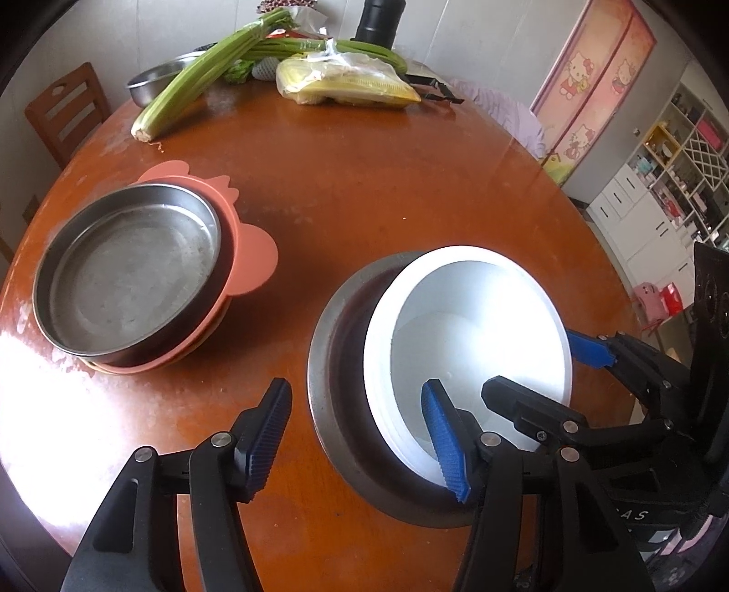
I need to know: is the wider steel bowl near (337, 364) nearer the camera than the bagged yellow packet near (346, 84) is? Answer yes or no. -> Yes
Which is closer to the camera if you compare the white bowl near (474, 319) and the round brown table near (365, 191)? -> That would be the white bowl.
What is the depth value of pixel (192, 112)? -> It's about 27.9 cm away.
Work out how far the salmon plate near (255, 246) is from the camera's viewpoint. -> I'd say 14.4 cm.
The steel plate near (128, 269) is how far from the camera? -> Roughly 13.3 cm from the viewpoint.
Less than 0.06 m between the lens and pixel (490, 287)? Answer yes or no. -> No
